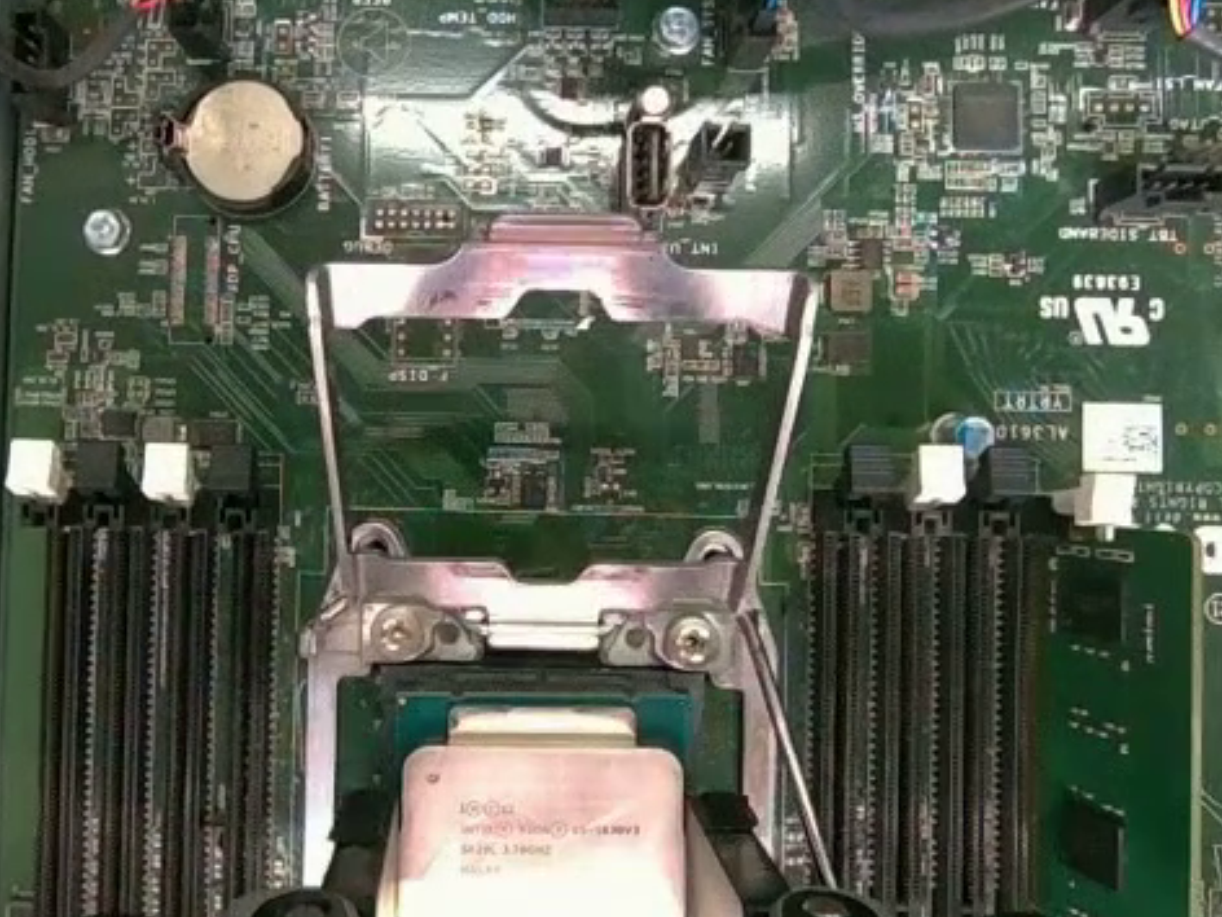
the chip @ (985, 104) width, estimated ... 0.01 metres
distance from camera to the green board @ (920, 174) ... 0.17 metres
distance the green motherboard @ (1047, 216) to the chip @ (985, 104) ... 0.02 metres
